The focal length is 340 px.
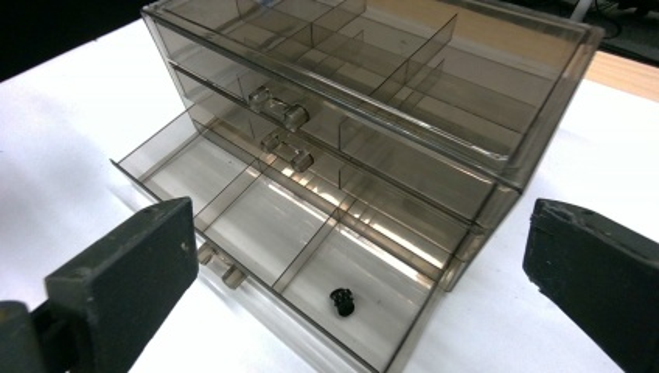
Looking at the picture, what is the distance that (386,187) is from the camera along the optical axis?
0.558ft

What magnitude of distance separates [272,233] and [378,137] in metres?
0.112

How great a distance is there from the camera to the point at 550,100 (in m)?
0.145

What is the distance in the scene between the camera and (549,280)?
0.081 metres

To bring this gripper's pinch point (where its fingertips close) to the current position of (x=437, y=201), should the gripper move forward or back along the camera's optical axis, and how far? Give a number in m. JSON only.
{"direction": "forward", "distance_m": 0.040}

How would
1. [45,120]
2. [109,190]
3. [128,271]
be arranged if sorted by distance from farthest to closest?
[45,120] → [109,190] → [128,271]

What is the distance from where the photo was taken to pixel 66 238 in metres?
0.233

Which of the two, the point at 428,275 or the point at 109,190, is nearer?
the point at 428,275

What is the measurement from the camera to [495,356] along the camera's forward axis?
0.179m

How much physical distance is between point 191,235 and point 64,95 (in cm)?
34.8

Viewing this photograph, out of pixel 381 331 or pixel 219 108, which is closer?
pixel 381 331

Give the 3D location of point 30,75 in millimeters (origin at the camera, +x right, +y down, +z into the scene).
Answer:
(-312, -116, 351)

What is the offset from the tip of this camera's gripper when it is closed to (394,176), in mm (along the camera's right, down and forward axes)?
(22, -11, 48)

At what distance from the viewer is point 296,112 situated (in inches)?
6.58

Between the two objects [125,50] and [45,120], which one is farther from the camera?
[125,50]

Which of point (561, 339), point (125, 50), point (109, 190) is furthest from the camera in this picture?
point (125, 50)

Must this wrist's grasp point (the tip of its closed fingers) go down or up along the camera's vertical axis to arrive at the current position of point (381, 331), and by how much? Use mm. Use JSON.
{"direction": "down", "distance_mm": 75}

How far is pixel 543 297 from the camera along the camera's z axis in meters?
0.196

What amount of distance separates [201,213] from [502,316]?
0.665 feet

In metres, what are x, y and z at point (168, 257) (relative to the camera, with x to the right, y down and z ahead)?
(-0.035, 0.016, 0.074)

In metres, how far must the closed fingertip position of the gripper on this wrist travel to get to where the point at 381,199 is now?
0.070

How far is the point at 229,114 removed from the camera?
22.7 centimetres

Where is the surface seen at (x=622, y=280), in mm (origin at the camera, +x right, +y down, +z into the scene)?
(56, 18, 64)

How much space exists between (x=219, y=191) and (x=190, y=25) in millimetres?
112

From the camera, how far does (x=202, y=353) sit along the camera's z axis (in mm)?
185

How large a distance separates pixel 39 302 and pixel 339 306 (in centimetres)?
18.5
